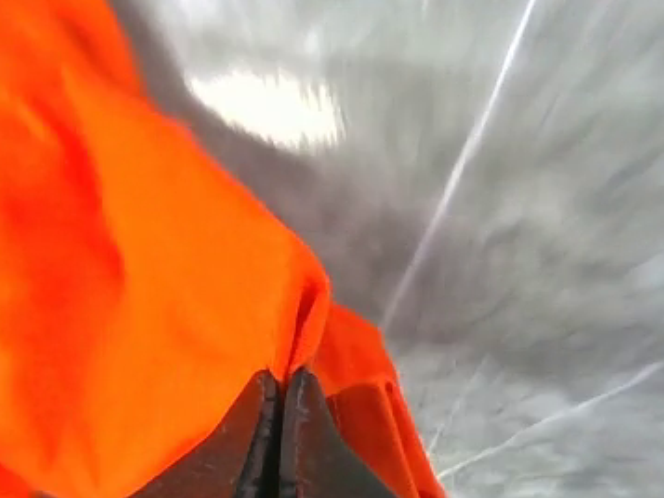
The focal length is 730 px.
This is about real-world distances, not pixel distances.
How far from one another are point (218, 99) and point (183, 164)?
0.036m

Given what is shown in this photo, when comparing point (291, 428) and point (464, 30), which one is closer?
point (291, 428)

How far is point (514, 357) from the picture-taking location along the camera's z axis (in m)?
0.242

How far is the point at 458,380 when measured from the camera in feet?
0.806

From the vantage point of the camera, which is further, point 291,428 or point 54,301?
point 54,301

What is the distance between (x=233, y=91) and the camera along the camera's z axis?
25.2 cm

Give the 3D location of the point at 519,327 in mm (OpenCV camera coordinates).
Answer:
(62, 26, 241)

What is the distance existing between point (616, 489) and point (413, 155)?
130mm

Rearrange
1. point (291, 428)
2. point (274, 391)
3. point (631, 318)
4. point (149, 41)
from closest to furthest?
point (291, 428), point (274, 391), point (631, 318), point (149, 41)

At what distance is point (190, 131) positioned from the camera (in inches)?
10.07

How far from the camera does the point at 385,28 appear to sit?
0.792 feet

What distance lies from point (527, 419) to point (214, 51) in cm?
16.3

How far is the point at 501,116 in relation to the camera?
0.778 ft

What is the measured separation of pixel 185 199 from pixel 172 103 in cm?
4.8

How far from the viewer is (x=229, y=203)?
0.218m

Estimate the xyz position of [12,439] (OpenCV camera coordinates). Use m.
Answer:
(-0.113, 0.067, 0.249)

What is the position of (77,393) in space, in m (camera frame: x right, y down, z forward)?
(-0.090, 0.051, 0.251)

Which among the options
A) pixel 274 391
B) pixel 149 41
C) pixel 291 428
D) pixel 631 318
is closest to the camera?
pixel 291 428

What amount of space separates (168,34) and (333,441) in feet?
0.625

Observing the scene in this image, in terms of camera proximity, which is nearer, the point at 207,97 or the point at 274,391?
the point at 274,391

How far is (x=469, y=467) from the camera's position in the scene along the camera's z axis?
0.247 meters

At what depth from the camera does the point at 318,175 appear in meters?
0.249

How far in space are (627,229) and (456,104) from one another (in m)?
0.067
